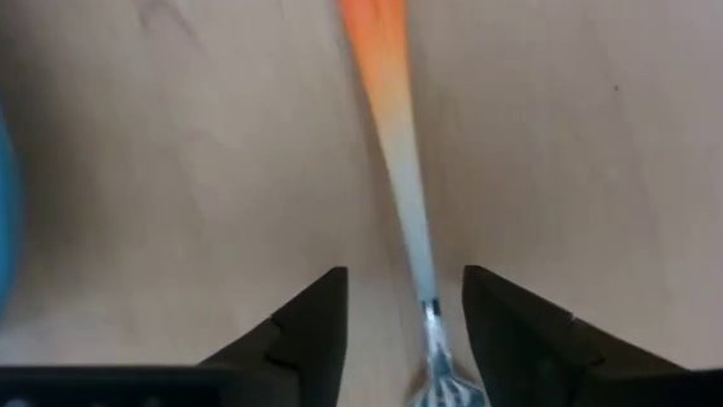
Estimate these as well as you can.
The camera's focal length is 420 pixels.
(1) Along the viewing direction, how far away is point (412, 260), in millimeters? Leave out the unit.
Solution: 108
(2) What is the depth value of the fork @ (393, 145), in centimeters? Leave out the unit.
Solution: 9.7
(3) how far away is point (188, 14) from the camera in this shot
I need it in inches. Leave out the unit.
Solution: 3.7
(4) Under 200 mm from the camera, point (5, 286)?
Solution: yes
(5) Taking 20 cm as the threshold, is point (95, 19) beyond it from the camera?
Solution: no
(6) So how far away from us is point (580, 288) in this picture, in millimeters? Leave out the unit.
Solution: 110
